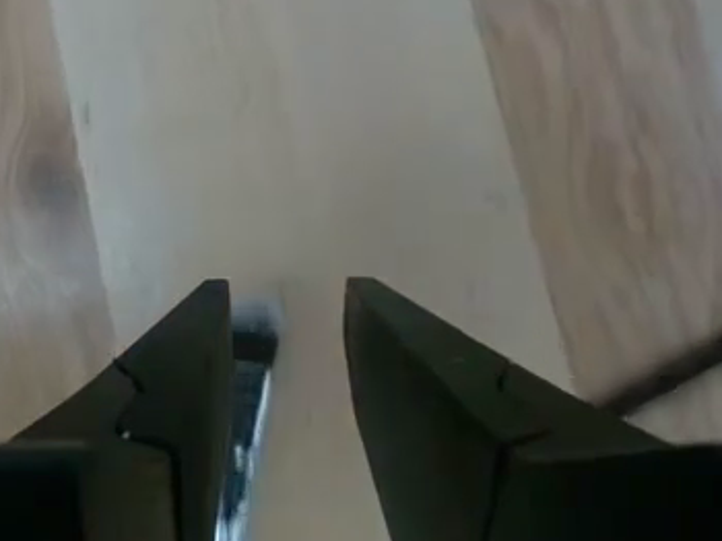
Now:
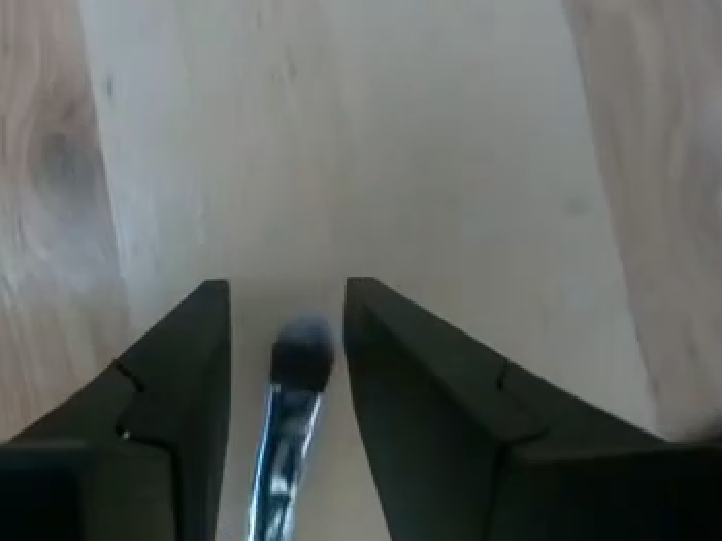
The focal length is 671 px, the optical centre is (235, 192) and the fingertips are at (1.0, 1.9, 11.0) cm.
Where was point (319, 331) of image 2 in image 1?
[263, 313]
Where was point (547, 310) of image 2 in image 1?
[472, 287]
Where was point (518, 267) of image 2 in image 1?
[445, 251]
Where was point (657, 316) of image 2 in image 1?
[569, 288]
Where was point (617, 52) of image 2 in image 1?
[523, 66]
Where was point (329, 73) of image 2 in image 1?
[276, 94]
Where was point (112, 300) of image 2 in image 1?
[95, 303]
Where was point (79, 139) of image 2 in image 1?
[62, 163]
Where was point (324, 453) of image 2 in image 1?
[281, 422]
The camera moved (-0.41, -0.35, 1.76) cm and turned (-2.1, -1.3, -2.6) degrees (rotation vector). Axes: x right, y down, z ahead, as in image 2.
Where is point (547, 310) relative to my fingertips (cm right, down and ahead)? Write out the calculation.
In image 1: (472, 287)
Lens distortion: small
Without the rotation = (472, 287) rotated by (2.1, 1.3, 2.6) degrees = (484, 274)
Parallax in x = 484 - 547 = -63 px
Pixels from centre = 484 - 235 = 249 px
Depth = (focal length * move right - pixels from centre * move ahead) / parallax = (671 * (-0.41) - 249 * 1.76) / (-63) = (-275.11 - 438.24) / (-63) = -713.35 / (-63) = 11.3 cm
Right of the camera = (x - centre x) * depth / focal length = (547 - 235) * 11.3 / 671 = 5.3 cm
Down from the camera = (y - centre y) * depth / focal length = (310 - 192) * 11.3 / 671 = 2.0 cm
Offset = (right, down, depth) - fingertips = (5.3, 2.0, 11.3) - (1.0, 1.9, 11.0) = (4.3, 0.1, 0.3) cm
Between the fingers? maybe
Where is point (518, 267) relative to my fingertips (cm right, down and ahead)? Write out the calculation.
In image 1: (445, 251)
Lens distortion: small
Without the rotation = (445, 251) rotated by (2.1, 1.3, 2.6) degrees = (459, 236)
Parallax in x = 459 - 518 = -59 px
Pixels from centre = 459 - 235 = 224 px
Depth = (focal length * move right - pixels from centre * move ahead) / parallax = (671 * (-0.41) - 224 * 1.76) / (-59) = (-275.11 - 394.24) / (-59) = -669.35 / (-59) = 11.3 cm
Right of the camera = (x - centre x) * depth / focal length = (518 - 235) * 11.3 / 671 = 4.8 cm
Down from the camera = (y - centre y) * depth / focal length = (267 - 192) * 11.3 / 671 = 1.3 cm
Offset = (right, down, depth) - fingertips = (4.8, 1.3, 11.3) - (1.0, 1.9, 11.0) = (3.8, -0.6, 0.3) cm
Between the fingers? maybe
